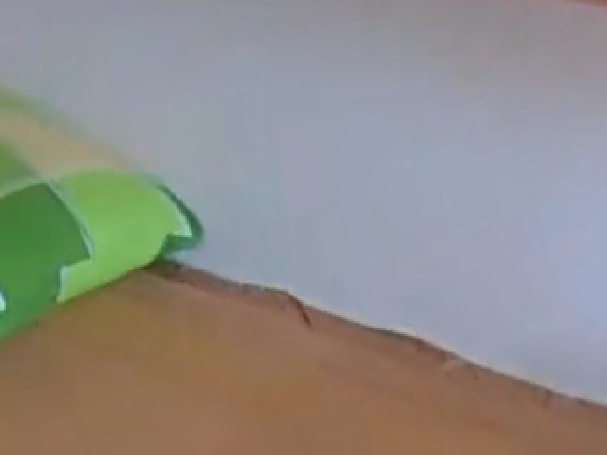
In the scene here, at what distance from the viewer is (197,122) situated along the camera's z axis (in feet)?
3.868

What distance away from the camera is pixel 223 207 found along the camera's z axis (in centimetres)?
127.9

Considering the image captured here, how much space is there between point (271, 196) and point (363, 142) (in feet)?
0.617

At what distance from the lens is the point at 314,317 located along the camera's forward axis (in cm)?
108.9

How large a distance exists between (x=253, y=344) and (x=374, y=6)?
0.337 m

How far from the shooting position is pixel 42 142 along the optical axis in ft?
3.655

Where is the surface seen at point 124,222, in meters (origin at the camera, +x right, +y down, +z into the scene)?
(-0.167, -0.005, 1.140)

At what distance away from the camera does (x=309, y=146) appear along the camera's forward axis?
115.4cm

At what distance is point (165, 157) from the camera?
1240 mm

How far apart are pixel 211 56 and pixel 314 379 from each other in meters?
0.309

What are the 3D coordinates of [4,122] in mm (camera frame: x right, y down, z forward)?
(-275, -99, 1129)

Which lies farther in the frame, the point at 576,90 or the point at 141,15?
the point at 141,15

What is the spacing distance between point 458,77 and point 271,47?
0.596 feet

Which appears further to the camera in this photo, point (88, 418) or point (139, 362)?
point (139, 362)

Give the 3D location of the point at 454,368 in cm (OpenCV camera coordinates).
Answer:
(13.5, 12.6, 104.8)

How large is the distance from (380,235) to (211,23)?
29.1 centimetres

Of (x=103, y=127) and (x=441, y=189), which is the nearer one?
(x=441, y=189)

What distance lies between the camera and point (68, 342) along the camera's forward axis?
103.9 cm

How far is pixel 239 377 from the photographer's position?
3.347 feet

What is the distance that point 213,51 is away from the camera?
3.539 ft

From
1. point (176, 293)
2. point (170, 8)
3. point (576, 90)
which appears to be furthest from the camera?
point (176, 293)

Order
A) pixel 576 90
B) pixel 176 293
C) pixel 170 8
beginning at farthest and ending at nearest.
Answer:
pixel 176 293
pixel 170 8
pixel 576 90

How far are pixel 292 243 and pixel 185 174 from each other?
136 mm
